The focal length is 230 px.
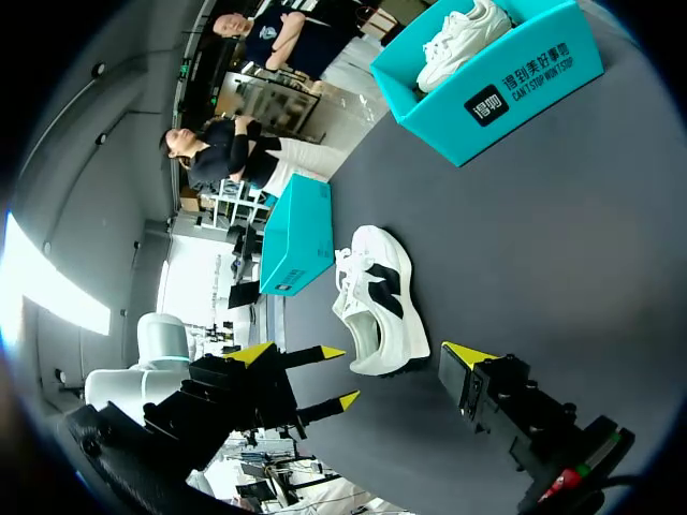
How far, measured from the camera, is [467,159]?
309 mm

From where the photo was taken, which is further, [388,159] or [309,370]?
[309,370]

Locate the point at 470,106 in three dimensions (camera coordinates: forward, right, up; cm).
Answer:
(21.6, 14.4, 20.6)

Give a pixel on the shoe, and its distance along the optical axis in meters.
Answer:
(377, 307), 0.331 meters

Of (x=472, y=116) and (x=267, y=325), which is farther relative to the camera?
(x=267, y=325)

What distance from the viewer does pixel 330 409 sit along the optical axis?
254mm

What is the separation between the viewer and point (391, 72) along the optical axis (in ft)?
1.251

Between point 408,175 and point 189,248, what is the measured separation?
16.658 feet

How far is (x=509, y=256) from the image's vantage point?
9.82 inches

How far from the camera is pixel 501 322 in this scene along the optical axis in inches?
9.62

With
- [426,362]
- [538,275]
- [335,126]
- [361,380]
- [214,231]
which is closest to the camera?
[538,275]

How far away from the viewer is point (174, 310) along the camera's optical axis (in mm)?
3189

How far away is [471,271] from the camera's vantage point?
295mm

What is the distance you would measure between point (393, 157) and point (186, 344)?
22.65 inches

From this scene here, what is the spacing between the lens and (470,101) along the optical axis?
20.8 centimetres

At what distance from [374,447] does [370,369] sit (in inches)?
10.71

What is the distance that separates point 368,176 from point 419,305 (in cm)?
35.8

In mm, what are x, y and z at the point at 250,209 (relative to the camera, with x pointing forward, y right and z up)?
(4185, -2269, 1125)
